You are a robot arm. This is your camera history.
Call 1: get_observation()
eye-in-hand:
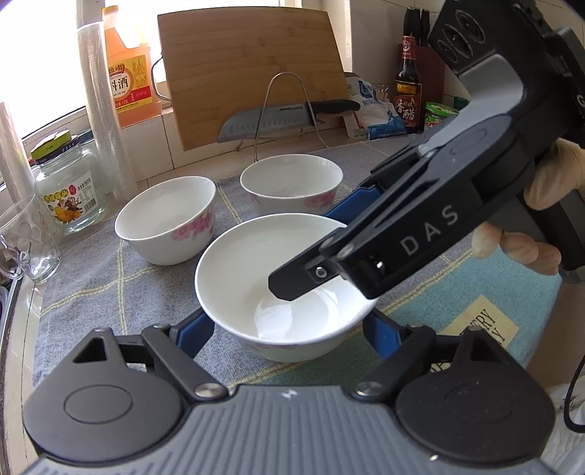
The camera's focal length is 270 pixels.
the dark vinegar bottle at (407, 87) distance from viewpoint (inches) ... 20.0
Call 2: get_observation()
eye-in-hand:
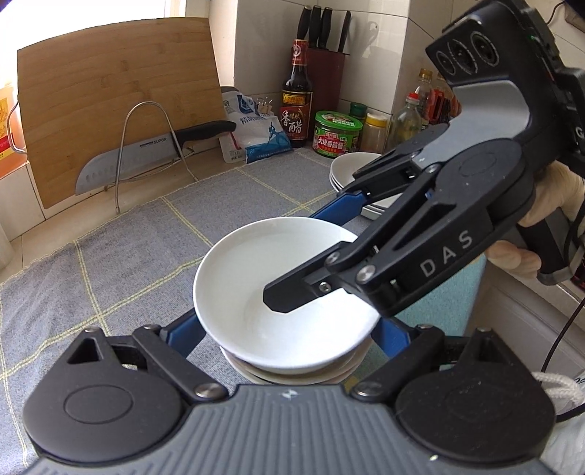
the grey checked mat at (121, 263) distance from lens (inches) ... 11.0
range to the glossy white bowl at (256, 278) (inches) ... 7.1
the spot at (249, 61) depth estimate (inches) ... 19.5
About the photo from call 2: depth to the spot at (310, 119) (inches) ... 23.0
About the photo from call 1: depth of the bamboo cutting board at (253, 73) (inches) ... 15.6
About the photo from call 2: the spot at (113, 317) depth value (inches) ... 8.8
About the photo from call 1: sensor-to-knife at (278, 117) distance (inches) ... 17.0
